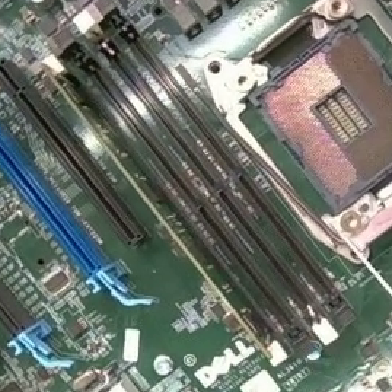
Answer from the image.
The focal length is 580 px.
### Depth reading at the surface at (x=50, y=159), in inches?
It's 9.7 inches away.

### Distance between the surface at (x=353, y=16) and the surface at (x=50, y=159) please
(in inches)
It comes to 5.3 inches.

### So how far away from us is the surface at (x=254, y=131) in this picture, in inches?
It's about 9.2 inches away.

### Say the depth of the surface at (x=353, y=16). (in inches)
Its depth is about 9.0 inches.

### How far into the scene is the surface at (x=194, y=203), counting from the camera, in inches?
I'd estimate 9.2 inches.

